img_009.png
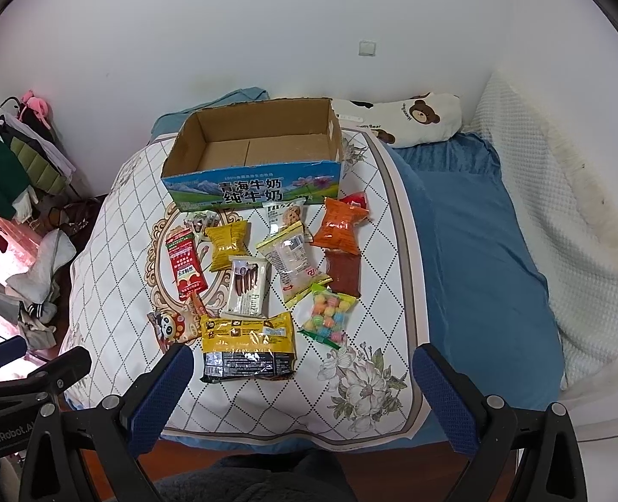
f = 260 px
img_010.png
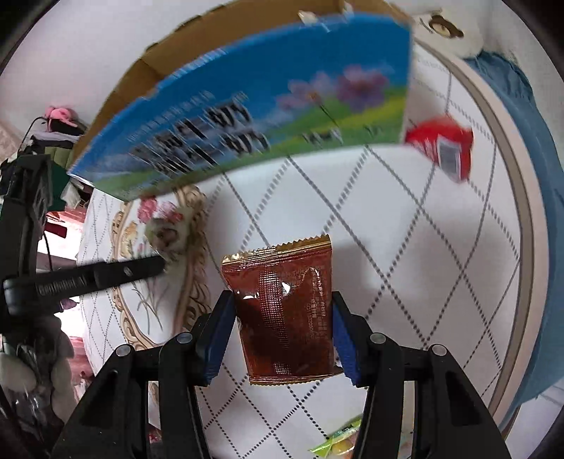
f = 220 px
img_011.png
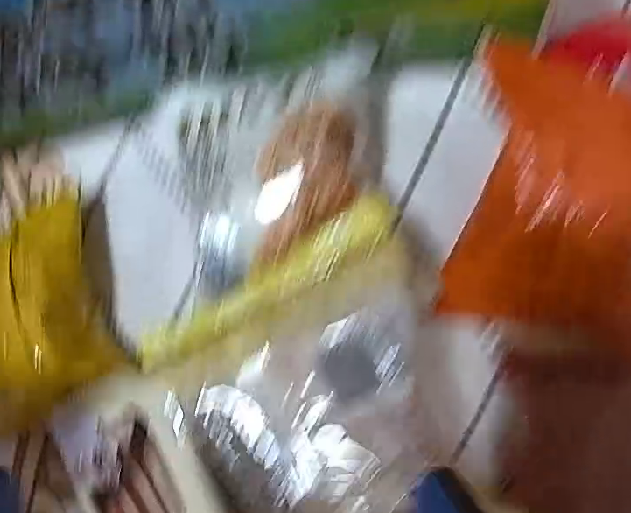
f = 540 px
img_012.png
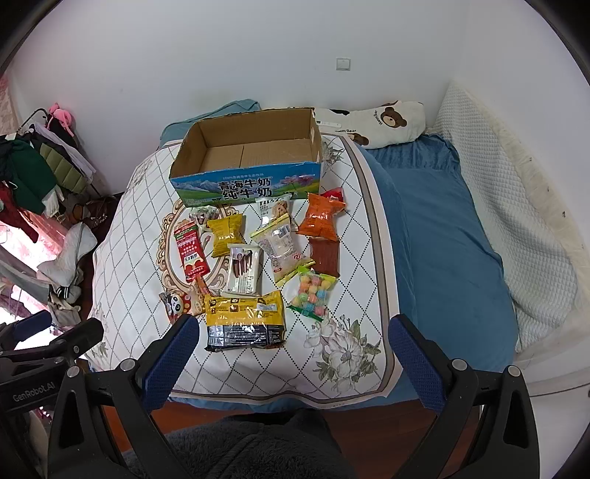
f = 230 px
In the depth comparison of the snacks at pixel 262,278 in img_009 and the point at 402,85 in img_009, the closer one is the snacks at pixel 262,278 in img_009.
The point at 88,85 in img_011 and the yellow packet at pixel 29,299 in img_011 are 8.5 cm apart.
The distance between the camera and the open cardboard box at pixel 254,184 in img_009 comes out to 42.5 cm.
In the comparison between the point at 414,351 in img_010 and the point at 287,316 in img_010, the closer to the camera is the point at 414,351 in img_010.
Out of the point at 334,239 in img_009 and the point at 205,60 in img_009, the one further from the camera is the point at 205,60 in img_009.
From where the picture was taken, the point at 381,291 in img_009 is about 41.7 cm away.
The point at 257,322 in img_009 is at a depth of 37.9 cm.
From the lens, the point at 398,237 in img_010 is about 13.4 cm away.
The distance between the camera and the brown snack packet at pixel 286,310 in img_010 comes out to 10.6 cm.
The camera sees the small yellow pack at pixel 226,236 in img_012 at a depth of 43.5 cm.
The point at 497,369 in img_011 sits 16.7 cm from the camera.
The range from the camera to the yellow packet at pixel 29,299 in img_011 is 18.2 cm.
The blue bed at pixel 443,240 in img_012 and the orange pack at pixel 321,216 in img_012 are 63.1 cm apart.
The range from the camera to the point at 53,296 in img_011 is 18.4 cm.
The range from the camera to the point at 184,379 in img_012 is 36.9 cm.
